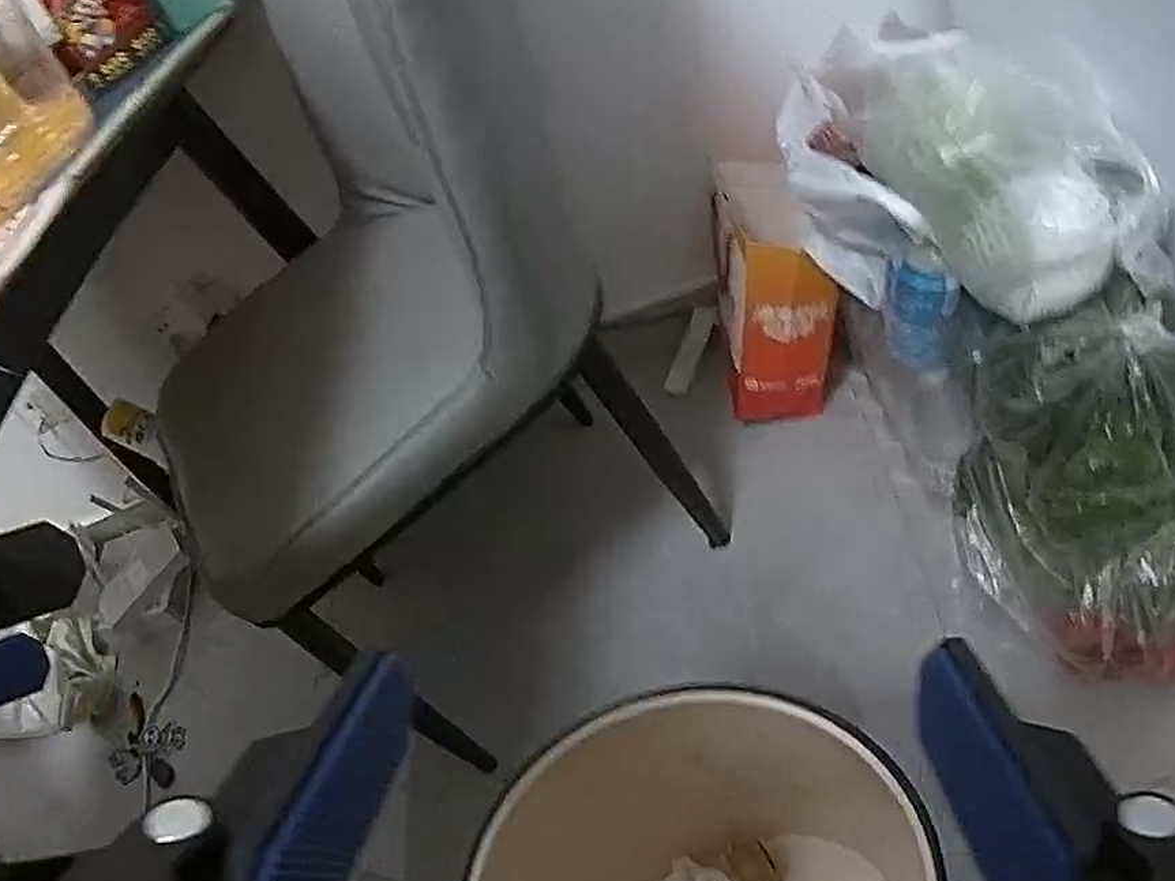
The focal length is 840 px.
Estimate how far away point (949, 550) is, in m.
0.893
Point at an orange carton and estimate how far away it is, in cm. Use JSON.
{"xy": [777, 297], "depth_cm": 92.5}
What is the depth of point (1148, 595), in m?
0.620
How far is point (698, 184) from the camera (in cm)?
104.9
